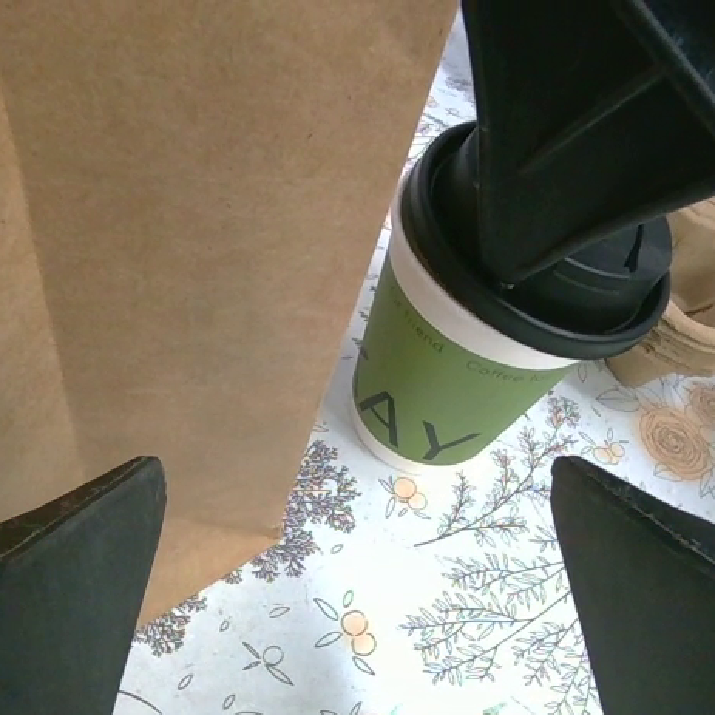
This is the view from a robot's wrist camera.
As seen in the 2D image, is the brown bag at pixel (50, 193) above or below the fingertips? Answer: above
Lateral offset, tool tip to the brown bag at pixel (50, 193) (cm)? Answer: left by 4.6
